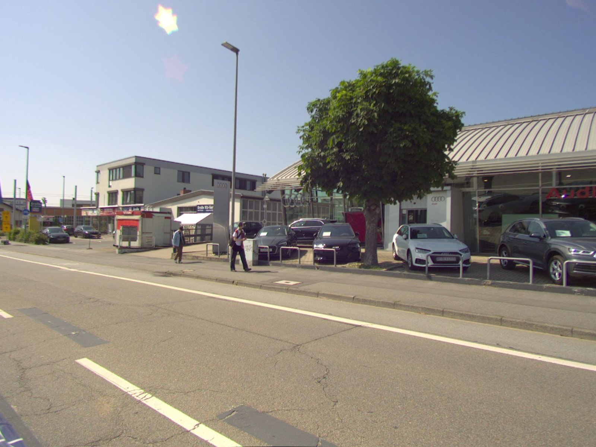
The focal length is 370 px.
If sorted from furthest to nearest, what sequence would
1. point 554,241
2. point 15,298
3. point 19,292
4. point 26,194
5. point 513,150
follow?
point 26,194 → point 513,150 → point 554,241 → point 19,292 → point 15,298

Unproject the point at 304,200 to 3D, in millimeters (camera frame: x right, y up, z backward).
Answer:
(415, 1438, -23504)

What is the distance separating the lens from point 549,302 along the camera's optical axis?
7.74 metres

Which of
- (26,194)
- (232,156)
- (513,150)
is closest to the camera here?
(232,156)

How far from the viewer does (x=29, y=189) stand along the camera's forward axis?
163ft

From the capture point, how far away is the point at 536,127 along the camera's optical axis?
19.2m

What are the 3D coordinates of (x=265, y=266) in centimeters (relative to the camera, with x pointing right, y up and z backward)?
(-130, -163, -1462)

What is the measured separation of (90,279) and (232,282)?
4364 mm

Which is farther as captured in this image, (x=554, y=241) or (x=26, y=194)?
(x=26, y=194)

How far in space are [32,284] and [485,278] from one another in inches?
471

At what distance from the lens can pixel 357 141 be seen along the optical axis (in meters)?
11.0

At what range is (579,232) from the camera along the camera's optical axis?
9939 mm

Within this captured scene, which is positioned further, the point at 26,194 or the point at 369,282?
the point at 26,194

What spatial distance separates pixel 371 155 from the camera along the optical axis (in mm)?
11871

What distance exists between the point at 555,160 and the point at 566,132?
2.30m

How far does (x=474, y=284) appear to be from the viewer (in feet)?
32.5

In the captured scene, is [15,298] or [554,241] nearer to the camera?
[15,298]

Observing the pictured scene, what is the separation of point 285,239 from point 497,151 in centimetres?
1052

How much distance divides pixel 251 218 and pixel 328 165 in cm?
2434

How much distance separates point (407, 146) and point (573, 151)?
9103 millimetres

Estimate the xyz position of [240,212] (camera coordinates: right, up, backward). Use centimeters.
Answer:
(-548, 100, -3496)

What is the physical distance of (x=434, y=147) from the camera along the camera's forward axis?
11213mm

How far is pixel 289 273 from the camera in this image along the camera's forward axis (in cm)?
1242
